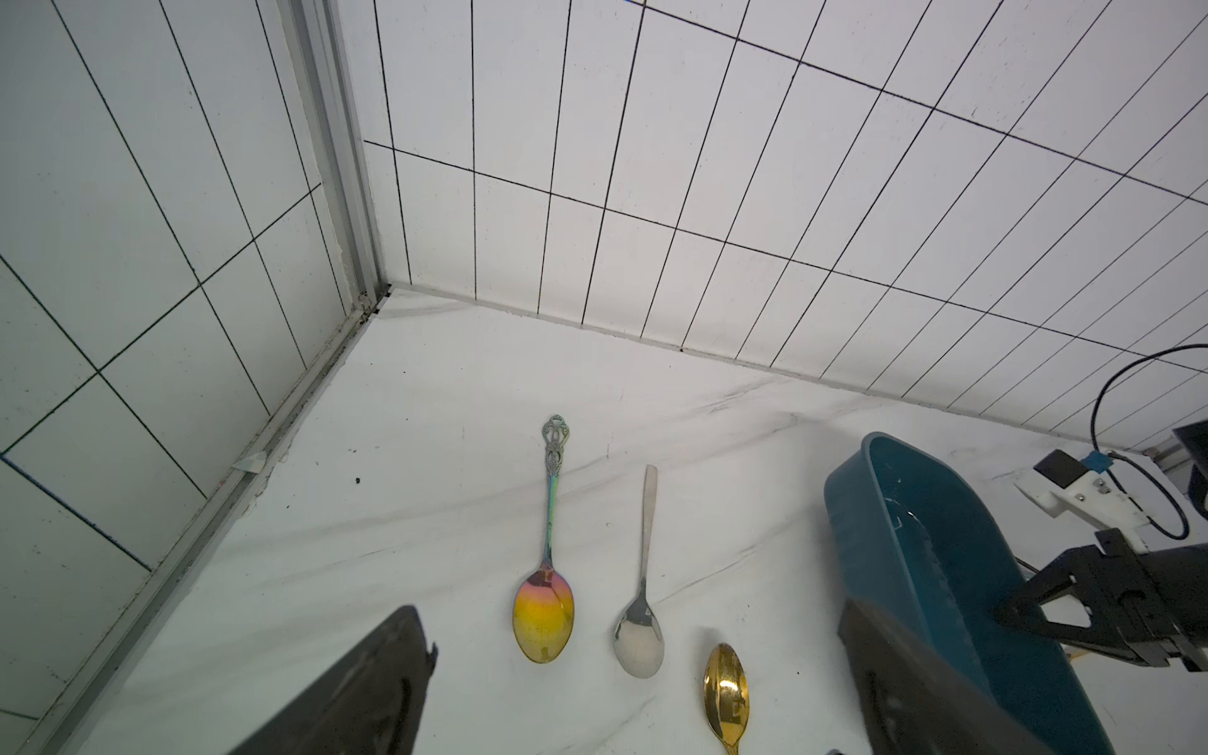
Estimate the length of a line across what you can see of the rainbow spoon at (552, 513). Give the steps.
Real span ≈ 19.8 cm
Edges: (539, 662), (561, 417)
Apparent span = √((561 − 539)² + (662 − 417)²) = 246 px
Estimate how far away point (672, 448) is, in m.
0.433
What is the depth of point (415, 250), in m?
0.472
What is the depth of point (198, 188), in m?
0.296
